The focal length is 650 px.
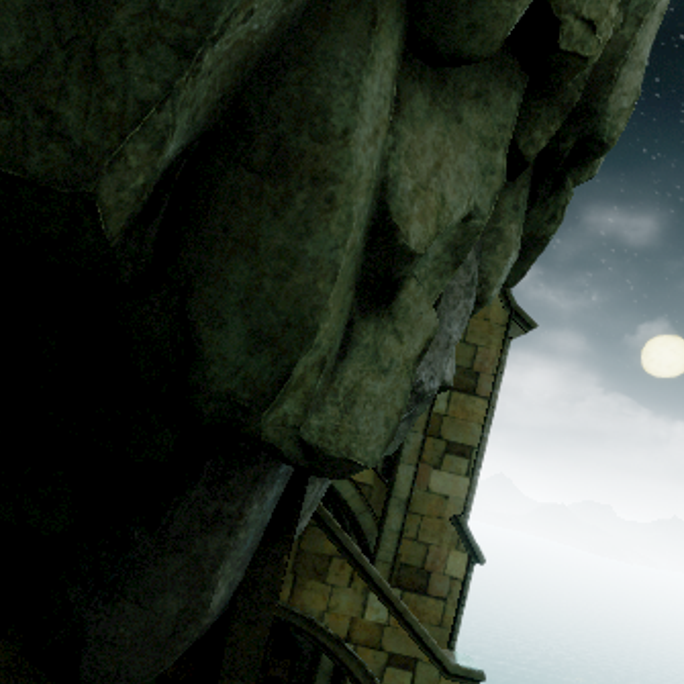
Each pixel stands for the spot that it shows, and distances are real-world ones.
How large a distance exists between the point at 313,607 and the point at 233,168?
895 cm

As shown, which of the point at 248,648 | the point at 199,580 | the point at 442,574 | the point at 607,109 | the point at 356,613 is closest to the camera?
the point at 199,580

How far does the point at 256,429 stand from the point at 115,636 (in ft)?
10.4

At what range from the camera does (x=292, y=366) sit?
261 inches

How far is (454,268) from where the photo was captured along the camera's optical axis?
8.42m

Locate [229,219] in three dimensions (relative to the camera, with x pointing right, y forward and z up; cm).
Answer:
(-112, 641, 115)

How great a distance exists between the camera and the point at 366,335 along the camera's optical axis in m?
7.50

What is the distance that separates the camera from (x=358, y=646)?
1216 cm

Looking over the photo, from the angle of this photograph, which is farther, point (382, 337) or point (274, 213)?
point (382, 337)

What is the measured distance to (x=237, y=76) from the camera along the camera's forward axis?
583 centimetres

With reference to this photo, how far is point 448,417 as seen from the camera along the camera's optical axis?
17380 millimetres

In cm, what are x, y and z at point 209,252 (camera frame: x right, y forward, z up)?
(-133, 645, 85)

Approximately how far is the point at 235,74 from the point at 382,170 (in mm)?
1965

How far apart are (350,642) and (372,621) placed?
23.0 inches

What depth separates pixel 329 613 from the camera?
479 inches

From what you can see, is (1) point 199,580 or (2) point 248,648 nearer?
(1) point 199,580

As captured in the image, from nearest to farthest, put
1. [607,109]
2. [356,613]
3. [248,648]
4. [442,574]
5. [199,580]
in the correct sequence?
[199,580] → [248,648] → [607,109] → [356,613] → [442,574]

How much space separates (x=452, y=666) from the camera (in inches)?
479

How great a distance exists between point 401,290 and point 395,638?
7.84 meters

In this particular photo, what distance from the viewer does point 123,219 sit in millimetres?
5490

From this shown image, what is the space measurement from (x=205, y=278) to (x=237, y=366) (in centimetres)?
94

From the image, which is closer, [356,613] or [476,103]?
[476,103]

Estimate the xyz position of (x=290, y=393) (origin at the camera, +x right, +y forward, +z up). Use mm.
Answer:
(-551, 6694, -555)
